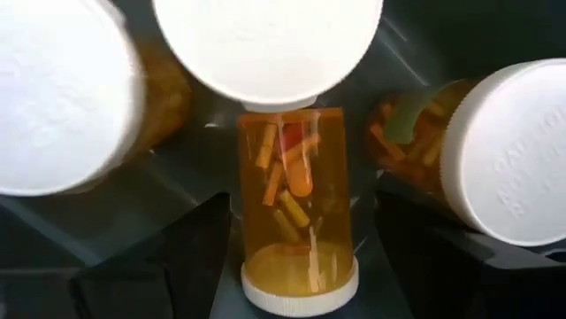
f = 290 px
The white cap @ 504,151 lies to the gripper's right.
